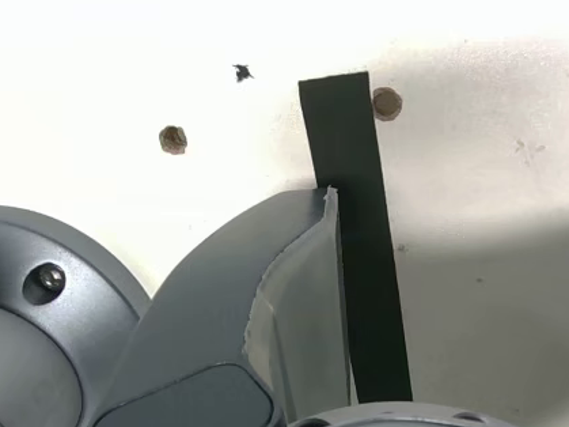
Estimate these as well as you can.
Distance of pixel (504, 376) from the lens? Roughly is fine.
0.18 metres
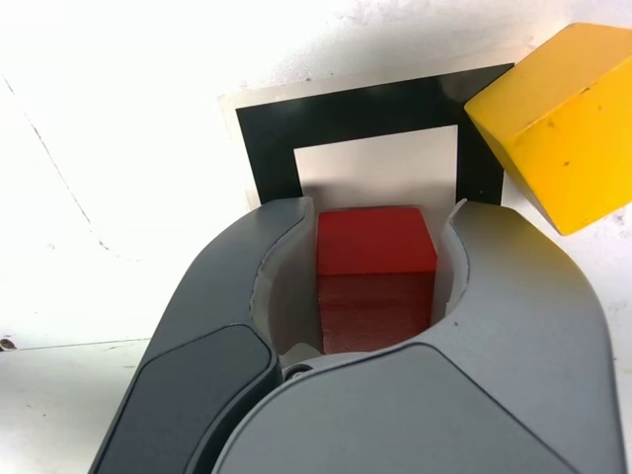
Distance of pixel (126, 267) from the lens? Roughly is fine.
0.18 metres
